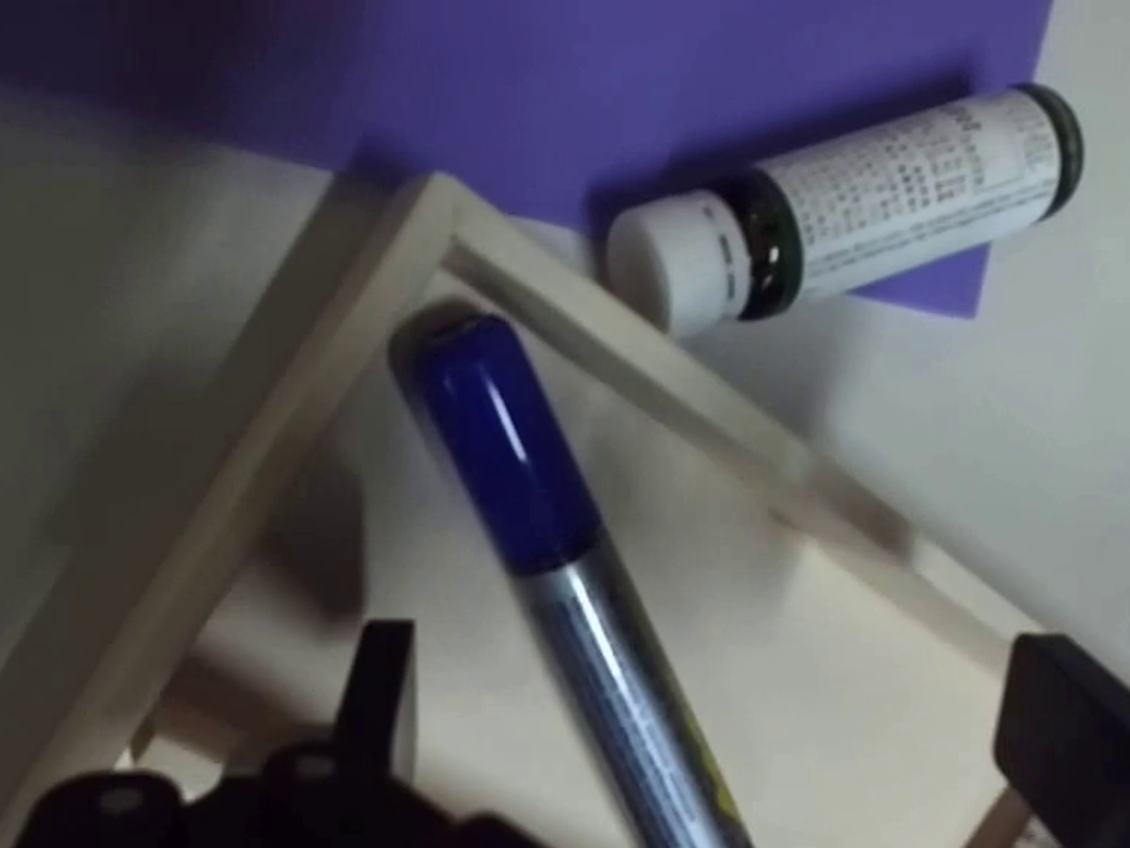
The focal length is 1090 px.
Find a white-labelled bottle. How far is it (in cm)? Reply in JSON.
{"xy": [893, 195], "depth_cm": 17.0}
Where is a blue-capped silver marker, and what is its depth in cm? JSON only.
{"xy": [585, 610], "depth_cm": 17.6}
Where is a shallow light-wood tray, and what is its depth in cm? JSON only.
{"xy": [595, 337], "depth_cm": 17.4}
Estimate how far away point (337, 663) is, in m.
0.181
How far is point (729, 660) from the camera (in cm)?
20.6
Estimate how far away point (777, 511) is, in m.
0.202
